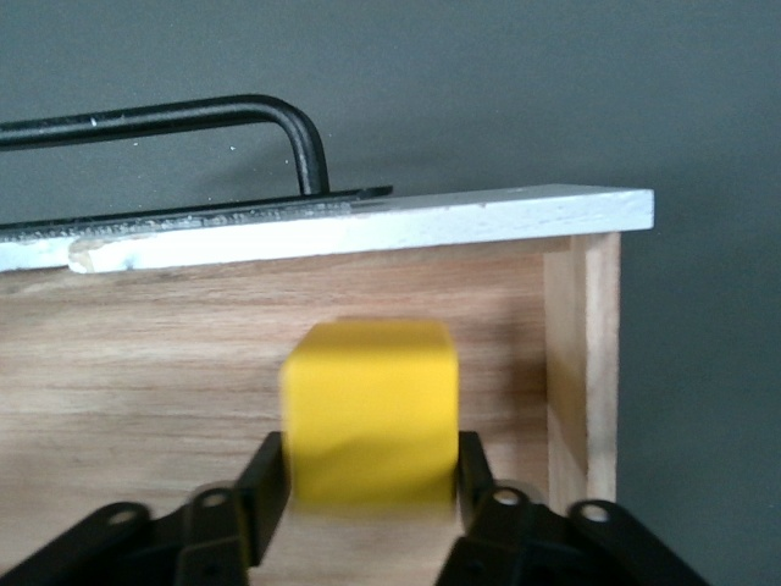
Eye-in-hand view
With left and right reversed by mistake, which of the block at (x=370, y=387) or the black bar handle would be picked as 'the one on the right'?
=> the black bar handle
If your eyes travel up the frame, which of the black bar handle or the block at (x=370, y=387) is the final one they meet?
=> the black bar handle
Does nudging the block at (x=370, y=387) toward the left edge of the picture mean closing in on the black bar handle sideways?
=> yes
Sorting the block at (x=370, y=387) and the black bar handle by pixel row counted from the top, largest first, which ends up first in the list: the block at (x=370, y=387) or the black bar handle?
=> the block
